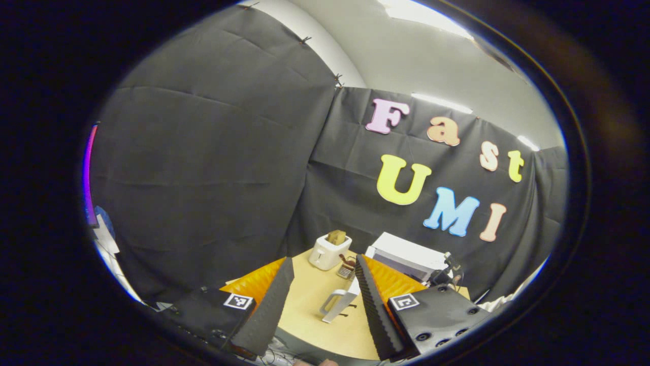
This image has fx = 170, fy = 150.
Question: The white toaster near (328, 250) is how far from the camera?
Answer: 71.2 centimetres

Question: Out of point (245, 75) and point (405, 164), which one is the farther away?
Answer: Point (405, 164)

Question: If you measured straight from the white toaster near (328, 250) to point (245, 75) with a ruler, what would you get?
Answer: 105.9 centimetres

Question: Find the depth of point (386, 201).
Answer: 102.4 centimetres

